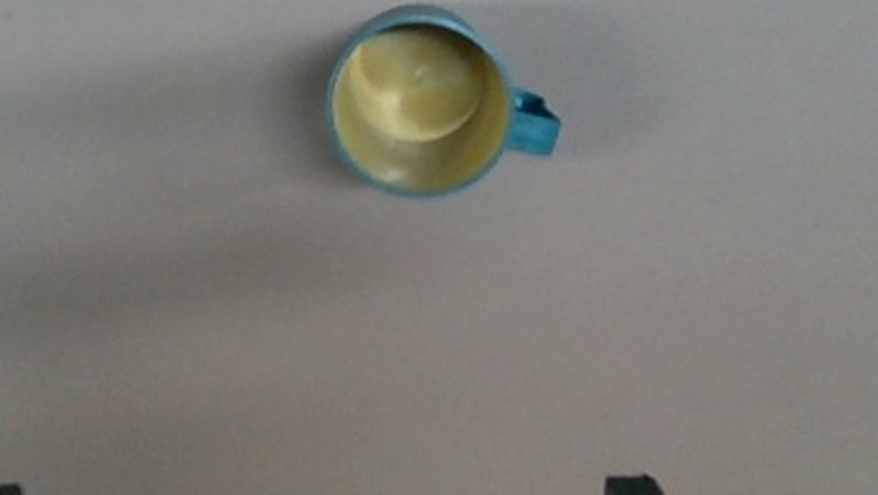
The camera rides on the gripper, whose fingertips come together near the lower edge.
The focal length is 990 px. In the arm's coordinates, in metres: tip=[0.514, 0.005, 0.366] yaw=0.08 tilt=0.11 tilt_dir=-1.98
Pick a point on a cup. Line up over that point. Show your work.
Cup: at (430, 102)
Going straight down, the gripper lands at: (395, 101)
Offset right in the picture ≈ 0.019 m
Offset up in the picture ≈ -0.001 m
Picture right, in the arm's axes = (cos(yaw), sin(yaw)) = (cos(0.08), sin(0.08)) = (0.997, 0.080)
Picture up, in the arm's axes = (-sin(yaw), cos(yaw)) = (-0.080, 0.997)
Move = offset right × picture right + offset up × picture up = 0.019 × (0.997, 0.080) + (-0.001) × (-0.080, 0.997) = (0.019, 0.001) m
New position = tip + move = (0.514, 0.005) + (0.019, 0.001) = (0.533, 0.006) m
Distance to move = √(0.019² + 0.001²) = 0.019 m
Already lined up (within 0.02 m)? 0.019 < 0.02, so yes
